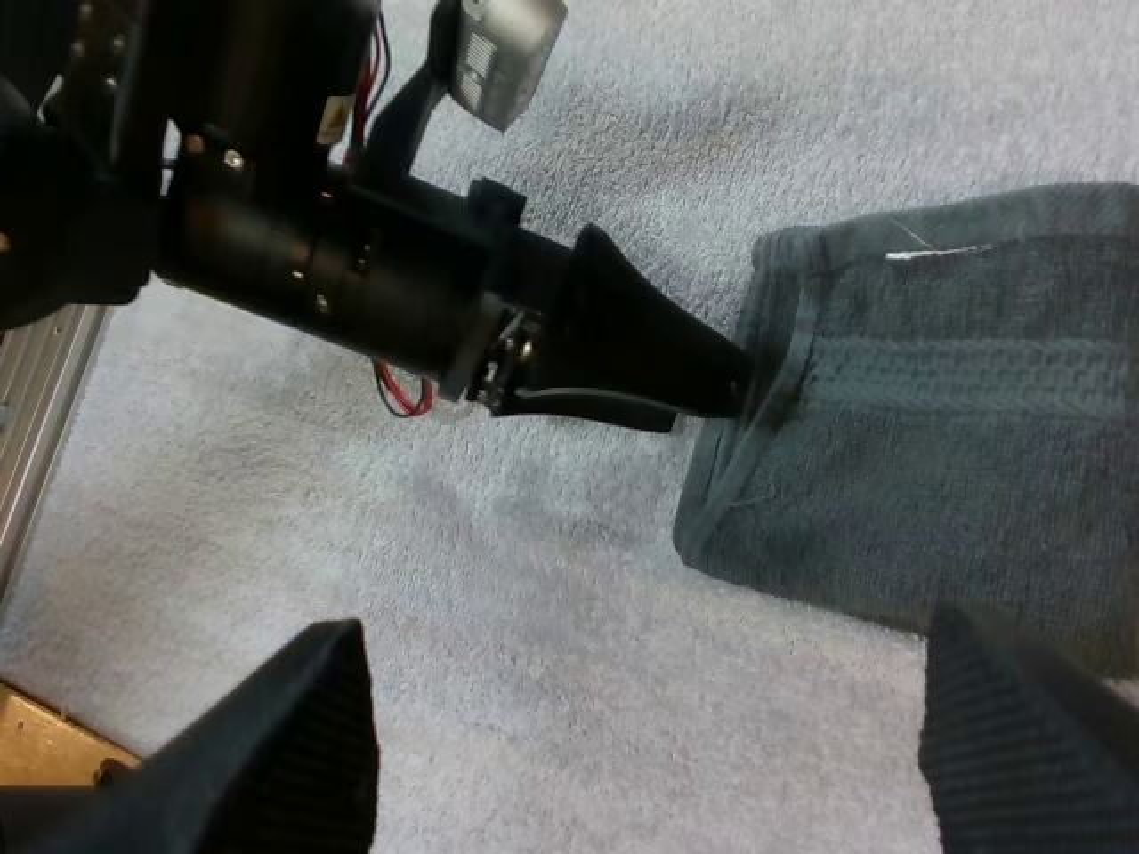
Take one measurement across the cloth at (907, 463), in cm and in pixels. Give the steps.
True size ≈ 15.3 cm
Opposite edges: (907, 212), (907, 627)
Size in pixels = 627 - 212 = 415 px
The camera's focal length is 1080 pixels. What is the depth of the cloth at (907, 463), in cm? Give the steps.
Depth = focal length × true size / size in pixels = 1080 × 15.3 / 415 = 39.8 cm
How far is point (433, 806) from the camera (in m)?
0.441
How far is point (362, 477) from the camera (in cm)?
51.4
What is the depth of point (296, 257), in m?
0.298
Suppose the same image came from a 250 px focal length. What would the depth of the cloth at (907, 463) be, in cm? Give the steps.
Depth = focal length × true size / size in pixels = 250 × 15.3 / 415 = 9.2 cm
